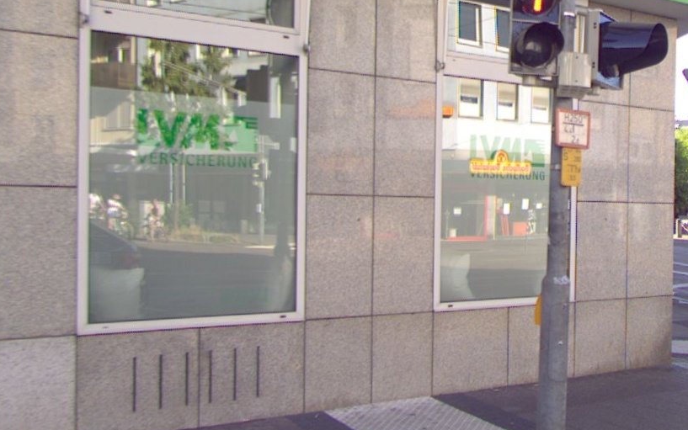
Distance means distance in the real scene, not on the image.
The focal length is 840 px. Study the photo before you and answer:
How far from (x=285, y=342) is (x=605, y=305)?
10.0ft

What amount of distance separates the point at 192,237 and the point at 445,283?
6.77ft

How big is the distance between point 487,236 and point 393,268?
0.90 metres

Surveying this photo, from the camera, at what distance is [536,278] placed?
7.18 metres

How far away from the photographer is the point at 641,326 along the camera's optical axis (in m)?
7.50

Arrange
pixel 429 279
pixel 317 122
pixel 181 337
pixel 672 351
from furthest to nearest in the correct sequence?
pixel 672 351, pixel 429 279, pixel 317 122, pixel 181 337

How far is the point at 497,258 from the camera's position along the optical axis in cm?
671

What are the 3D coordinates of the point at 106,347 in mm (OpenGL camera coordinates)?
(-1439, -790, -5502)

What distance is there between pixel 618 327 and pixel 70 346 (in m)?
4.60

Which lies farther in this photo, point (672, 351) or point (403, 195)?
point (672, 351)

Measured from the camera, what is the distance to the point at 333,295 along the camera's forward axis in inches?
242

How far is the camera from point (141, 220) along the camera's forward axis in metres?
5.61

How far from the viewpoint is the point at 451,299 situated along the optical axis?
6597mm

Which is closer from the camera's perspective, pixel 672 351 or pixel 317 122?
pixel 317 122

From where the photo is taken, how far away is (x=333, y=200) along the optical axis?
614cm

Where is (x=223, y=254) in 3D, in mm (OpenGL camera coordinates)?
(-784, -256, -5840)

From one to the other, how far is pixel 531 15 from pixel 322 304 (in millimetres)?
2681

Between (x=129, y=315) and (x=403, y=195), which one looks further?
(x=403, y=195)

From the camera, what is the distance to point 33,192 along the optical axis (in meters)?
5.31

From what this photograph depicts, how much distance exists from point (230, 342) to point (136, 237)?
0.89 m

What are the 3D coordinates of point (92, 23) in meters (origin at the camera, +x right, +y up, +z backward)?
(-1.50, 1.12, -5.44)

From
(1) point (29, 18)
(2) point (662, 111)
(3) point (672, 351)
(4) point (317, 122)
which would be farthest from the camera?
(3) point (672, 351)

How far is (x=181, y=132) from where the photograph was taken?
226 inches
